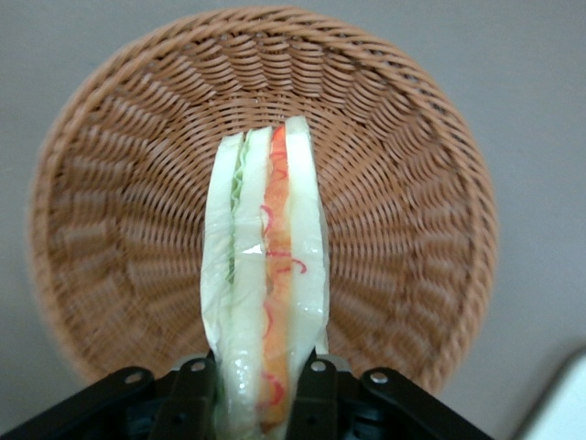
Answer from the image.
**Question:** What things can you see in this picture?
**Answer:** I can see a wrapped sandwich, a round woven basket, black gripper fingers and part of a pale object at the lower right corner.

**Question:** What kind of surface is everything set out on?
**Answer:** A plain grey surface.

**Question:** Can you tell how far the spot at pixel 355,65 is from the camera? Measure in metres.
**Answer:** 0.208 m.

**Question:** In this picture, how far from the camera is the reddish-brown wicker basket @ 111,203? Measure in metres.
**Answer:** 0.252 m.

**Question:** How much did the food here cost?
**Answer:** The photo doesn't show a price, so I can't tell what it cost.

